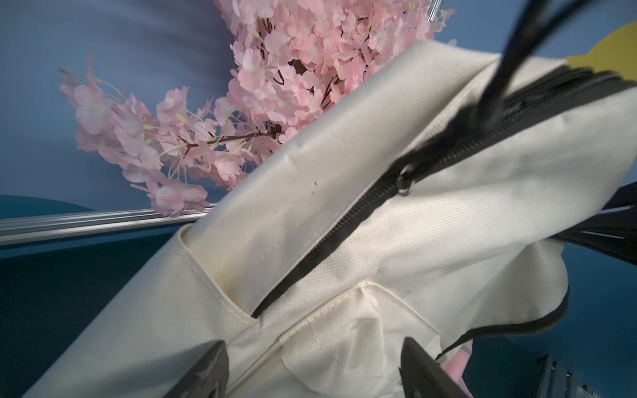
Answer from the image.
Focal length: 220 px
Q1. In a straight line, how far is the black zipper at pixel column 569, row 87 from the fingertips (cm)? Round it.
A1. 13 cm

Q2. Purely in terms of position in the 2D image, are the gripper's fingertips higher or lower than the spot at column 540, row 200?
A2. lower

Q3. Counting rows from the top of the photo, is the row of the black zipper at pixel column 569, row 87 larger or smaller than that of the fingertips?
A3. smaller

